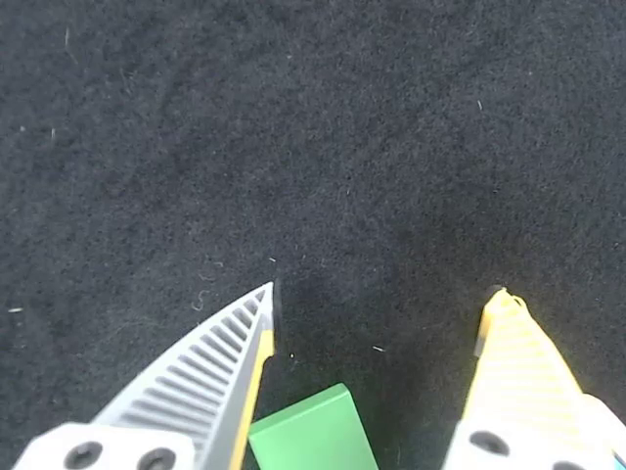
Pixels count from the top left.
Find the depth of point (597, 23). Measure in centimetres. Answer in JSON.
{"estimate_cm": 17.4}
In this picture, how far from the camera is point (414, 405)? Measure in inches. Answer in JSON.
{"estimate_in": 6.3}
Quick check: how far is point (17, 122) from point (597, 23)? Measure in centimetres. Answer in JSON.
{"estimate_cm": 21.1}
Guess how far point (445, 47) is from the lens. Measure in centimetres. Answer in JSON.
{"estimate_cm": 16.1}
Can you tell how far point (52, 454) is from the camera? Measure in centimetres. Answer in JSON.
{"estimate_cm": 6.9}
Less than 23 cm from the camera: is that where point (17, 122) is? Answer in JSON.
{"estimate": true}
